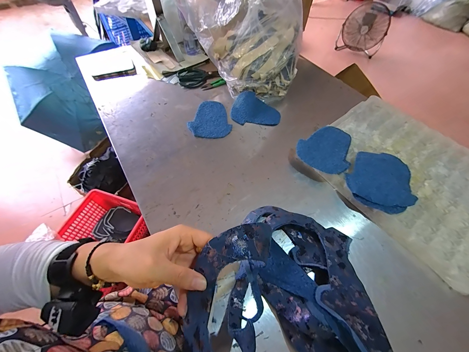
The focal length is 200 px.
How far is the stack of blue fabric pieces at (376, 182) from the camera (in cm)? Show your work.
Endpoints: (344, 176), (411, 176)
Real size ≈ 15.7 cm
Apparent size = 411 - 344 = 67 px
Depth = focal length · real size / apparent size = 200 · 15.7 / 67 = 46.9 cm
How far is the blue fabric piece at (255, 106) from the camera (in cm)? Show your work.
Endpoints: (230, 114), (280, 114)
Real size ≈ 15.7 cm
Apparent size = 280 - 230 = 50 px
Depth = focal length · real size / apparent size = 200 · 15.7 / 50 = 62.8 cm
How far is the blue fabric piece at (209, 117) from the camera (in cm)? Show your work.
Endpoints: (187, 125), (232, 125)
Real size ≈ 13.7 cm
Apparent size = 232 - 187 = 45 px
Depth = focal length · real size / apparent size = 200 · 13.7 / 45 = 60.9 cm
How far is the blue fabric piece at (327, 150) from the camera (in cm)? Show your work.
Endpoints: (296, 146), (349, 146)
Real size ≈ 13.9 cm
Apparent size = 349 - 296 = 53 px
Depth = focal length · real size / apparent size = 200 · 13.9 / 53 = 52.5 cm
